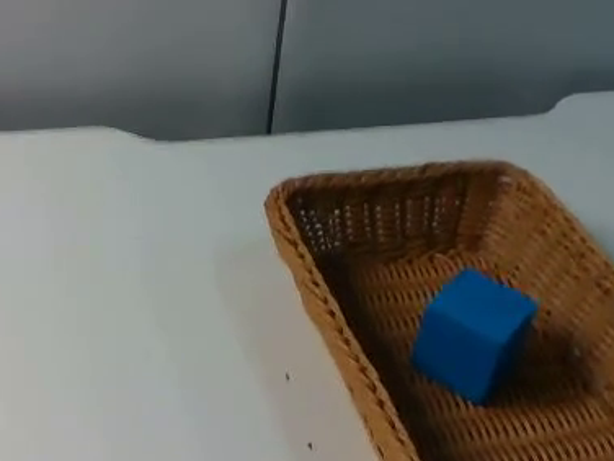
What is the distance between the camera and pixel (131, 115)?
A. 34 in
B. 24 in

A

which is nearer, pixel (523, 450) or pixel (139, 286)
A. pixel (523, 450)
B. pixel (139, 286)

A

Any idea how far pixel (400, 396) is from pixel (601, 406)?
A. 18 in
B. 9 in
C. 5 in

C

